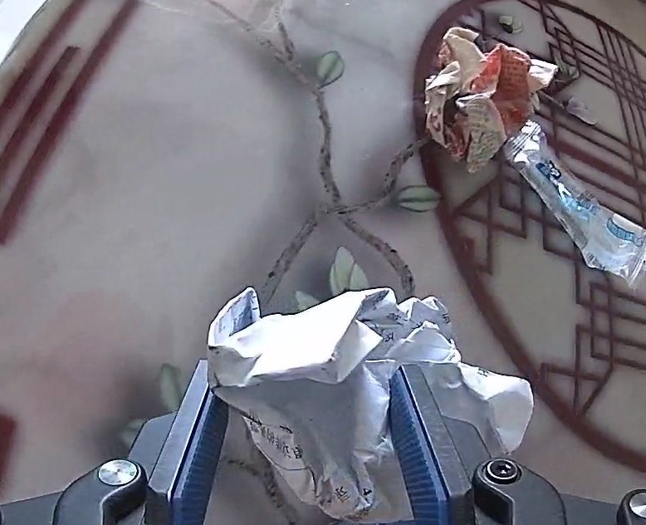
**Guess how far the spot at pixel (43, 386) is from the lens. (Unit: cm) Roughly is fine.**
19 cm

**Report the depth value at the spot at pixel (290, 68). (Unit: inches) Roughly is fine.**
11 in

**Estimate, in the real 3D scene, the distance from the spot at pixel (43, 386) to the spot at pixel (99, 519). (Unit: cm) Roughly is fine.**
15 cm

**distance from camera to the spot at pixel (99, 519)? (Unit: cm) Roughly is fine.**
7 cm

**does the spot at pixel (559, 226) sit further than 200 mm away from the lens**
Yes

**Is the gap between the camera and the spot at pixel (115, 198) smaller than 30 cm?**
Yes

